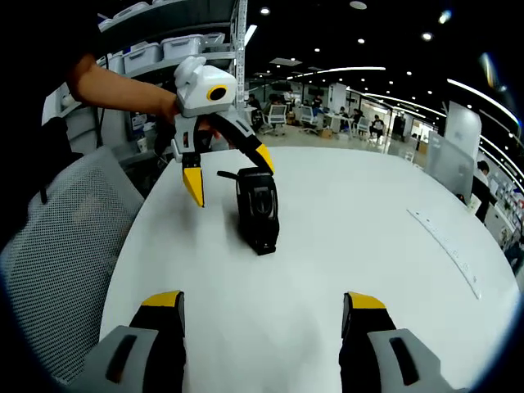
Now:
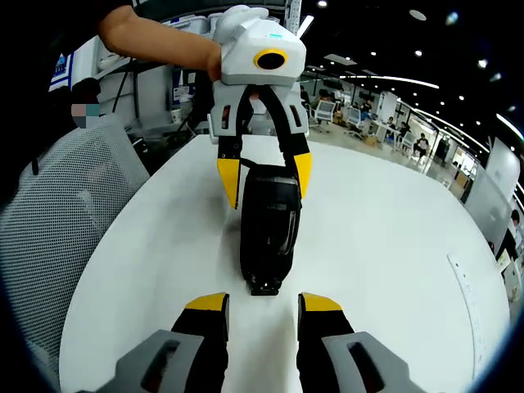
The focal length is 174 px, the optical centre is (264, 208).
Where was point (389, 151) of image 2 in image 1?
[346, 139]
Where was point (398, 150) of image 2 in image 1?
[355, 136]
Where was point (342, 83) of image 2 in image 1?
[290, 84]
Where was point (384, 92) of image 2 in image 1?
[332, 85]
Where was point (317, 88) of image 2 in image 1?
[266, 93]
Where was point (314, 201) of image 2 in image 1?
[284, 191]
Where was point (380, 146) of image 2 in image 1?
[337, 137]
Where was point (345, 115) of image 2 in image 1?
[298, 115]
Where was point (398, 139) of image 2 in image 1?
[353, 126]
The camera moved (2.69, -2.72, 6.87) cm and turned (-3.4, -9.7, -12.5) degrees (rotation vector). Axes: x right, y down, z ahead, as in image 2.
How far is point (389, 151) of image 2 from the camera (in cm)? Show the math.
In image 1: (346, 139)
Lens distortion: too large to triangulate
Estimated depth ≈ 330.4 cm
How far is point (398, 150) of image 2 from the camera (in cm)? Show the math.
In image 1: (355, 136)
Lens distortion: too large to triangulate
Estimated depth ≈ 339.0 cm
